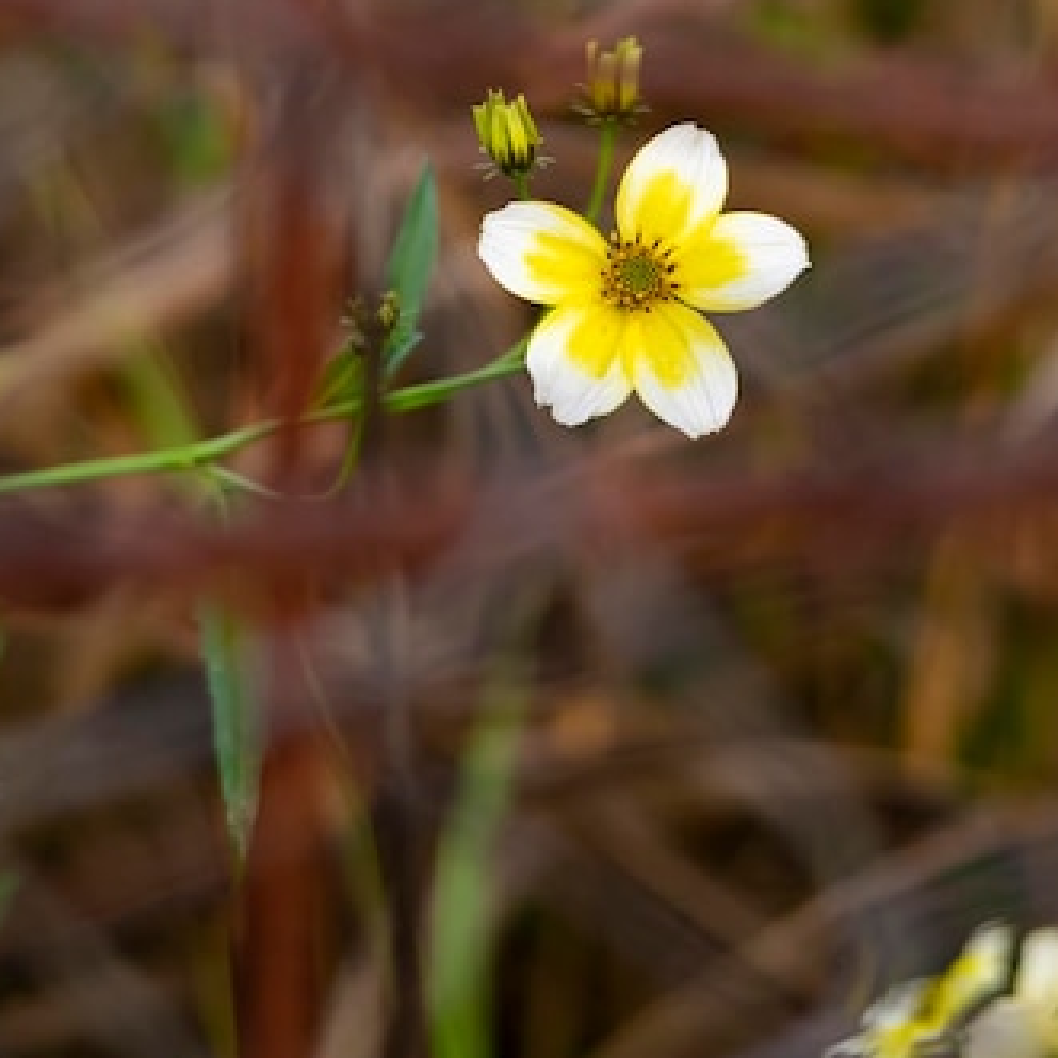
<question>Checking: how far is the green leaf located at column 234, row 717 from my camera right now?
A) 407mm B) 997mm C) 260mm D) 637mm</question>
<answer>A)</answer>
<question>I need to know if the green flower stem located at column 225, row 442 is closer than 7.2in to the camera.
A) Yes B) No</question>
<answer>B)</answer>
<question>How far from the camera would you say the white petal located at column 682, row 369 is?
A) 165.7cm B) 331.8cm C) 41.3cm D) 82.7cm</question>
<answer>C)</answer>
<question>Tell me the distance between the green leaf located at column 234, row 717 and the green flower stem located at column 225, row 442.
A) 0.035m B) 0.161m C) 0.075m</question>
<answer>A)</answer>
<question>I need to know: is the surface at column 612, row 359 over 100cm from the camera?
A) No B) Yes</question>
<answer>A)</answer>
